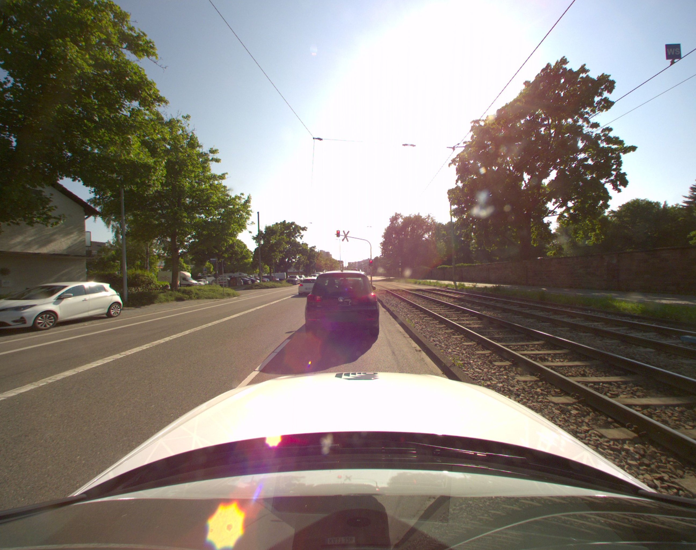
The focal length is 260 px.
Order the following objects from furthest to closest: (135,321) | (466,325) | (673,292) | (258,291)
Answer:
(258,291), (673,292), (135,321), (466,325)

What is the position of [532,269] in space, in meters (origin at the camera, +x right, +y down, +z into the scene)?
(14.25, -0.29, 20.69)

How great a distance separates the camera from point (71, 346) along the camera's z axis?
19.7ft

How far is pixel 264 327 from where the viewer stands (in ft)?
25.1

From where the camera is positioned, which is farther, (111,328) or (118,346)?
(111,328)

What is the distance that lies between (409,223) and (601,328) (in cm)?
6452

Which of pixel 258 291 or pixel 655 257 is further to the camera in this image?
pixel 258 291

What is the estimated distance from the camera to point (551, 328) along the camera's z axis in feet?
22.5

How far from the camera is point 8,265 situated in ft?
49.7

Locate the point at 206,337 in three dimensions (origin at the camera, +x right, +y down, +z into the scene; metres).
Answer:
(-3.63, 1.56, 6.47)

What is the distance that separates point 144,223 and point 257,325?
16.2 meters

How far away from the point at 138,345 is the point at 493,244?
94.8 ft

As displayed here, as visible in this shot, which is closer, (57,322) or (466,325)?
(466,325)

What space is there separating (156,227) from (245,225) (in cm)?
771

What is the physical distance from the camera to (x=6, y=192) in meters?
8.85

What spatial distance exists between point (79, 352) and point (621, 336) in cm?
1159

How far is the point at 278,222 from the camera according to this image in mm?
49220

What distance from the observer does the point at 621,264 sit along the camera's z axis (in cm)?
1372

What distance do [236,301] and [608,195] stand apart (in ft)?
82.5

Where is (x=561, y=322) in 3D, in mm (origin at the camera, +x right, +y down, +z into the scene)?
(5910, 1363, 7370)

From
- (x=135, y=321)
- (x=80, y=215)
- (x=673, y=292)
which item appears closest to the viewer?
(x=135, y=321)

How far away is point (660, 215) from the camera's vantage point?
53.1m

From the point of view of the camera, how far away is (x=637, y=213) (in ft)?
185
